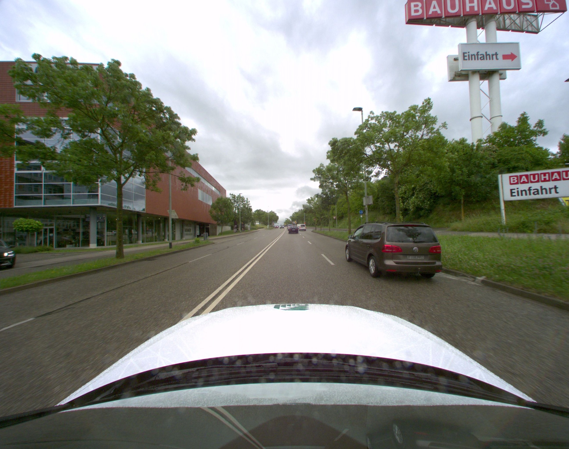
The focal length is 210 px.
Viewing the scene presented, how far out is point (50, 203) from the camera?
67.7 feet

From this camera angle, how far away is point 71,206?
1989 cm

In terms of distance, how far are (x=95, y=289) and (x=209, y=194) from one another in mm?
55871

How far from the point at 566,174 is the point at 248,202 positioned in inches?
2181

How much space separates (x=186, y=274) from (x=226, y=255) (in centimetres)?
453

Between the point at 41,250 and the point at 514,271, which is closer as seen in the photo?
the point at 514,271

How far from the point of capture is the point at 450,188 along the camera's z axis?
20430 millimetres

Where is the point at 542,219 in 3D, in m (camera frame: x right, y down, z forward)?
(12.08, -0.19, 10.11)

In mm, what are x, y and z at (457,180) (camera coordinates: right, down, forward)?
(15173, -3816, 19105)

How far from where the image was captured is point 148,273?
7.80 metres

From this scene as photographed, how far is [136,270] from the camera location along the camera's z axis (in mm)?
8791

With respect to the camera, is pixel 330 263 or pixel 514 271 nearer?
pixel 514 271

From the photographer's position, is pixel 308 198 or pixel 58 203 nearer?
pixel 58 203

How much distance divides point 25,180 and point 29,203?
7.58 ft

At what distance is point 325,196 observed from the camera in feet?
107

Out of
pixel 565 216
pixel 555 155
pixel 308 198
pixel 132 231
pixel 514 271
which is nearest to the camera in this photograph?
pixel 514 271

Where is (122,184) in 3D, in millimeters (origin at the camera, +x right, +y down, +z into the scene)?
(-9223, -2129, 11824)

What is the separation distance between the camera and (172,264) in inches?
379

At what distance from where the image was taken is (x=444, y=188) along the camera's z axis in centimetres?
2030

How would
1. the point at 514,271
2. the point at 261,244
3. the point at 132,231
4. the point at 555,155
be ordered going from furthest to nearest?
the point at 132,231
the point at 555,155
the point at 261,244
the point at 514,271

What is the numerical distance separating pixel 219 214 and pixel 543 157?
46690mm

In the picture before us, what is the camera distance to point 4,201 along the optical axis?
63.7 feet

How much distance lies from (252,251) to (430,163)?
1099 cm
